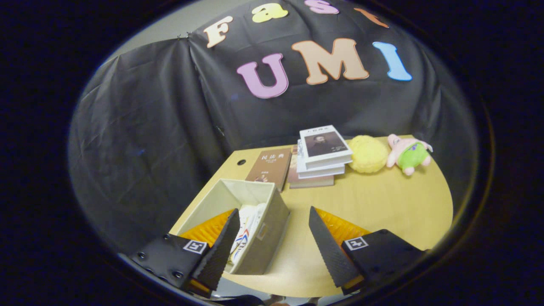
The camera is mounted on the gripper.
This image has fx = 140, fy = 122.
Q1. which is nearer, the spot at pixel (344, 66) or the table at (382, 204)
Format: JSON
A1. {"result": "table at (382, 204)"}

Q2. Looking at this photo, what's the depth of the storage box at (272, 221) in cm? Format: JSON
A2. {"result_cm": 29.5}

Q3. Give the depth of the brown book at (270, 168) relative to the camera. Measure in cm. Format: JSON
A3. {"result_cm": 59.8}

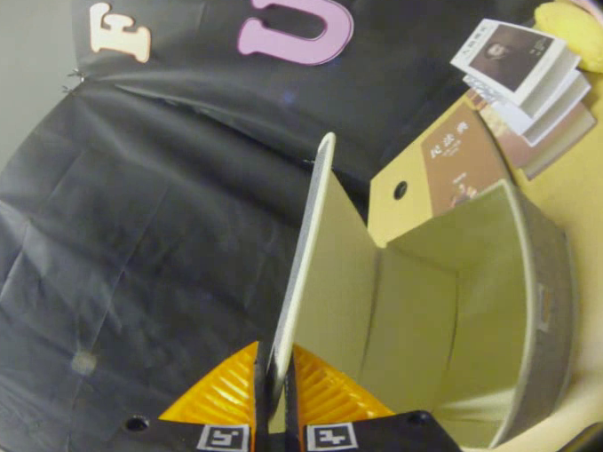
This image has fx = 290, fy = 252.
Q4. which is nearer, the spot at pixel (193, 75) or the spot at pixel (45, 236)
Format: JSON
A4. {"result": "spot at pixel (45, 236)"}

Q5. Looking at this photo, what's the depth of the spot at pixel (156, 405) in cm? Format: JSON
A5. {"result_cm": 55.3}

Q6. Give the depth of the spot at pixel (210, 114) relative to the camera. Measure in cm. Format: JSON
A6. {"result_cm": 99.5}

